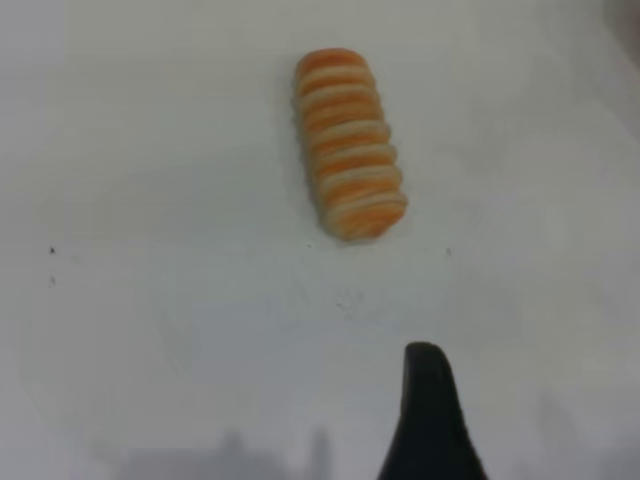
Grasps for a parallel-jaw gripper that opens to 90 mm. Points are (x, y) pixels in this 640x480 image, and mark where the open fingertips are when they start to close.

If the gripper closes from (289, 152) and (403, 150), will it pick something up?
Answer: Yes

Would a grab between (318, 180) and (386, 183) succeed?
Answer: No

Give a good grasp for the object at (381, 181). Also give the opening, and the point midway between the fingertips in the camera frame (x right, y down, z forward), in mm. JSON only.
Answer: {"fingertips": [[290, 154], [400, 144]], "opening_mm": 84, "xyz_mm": [15, -73, 454]}

